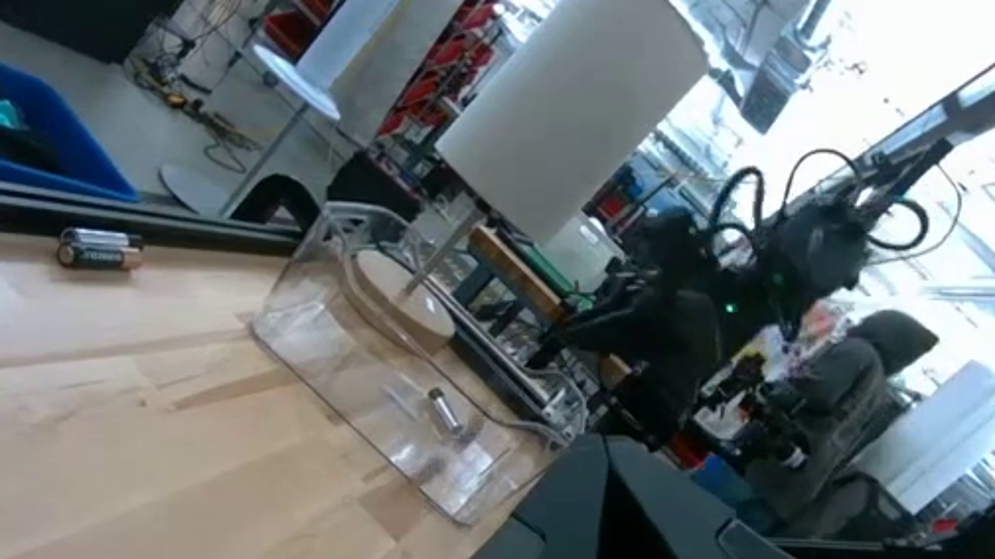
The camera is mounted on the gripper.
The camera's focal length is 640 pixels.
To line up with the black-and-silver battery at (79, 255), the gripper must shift left.
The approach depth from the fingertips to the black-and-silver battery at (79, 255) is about twenty-seven centimetres.
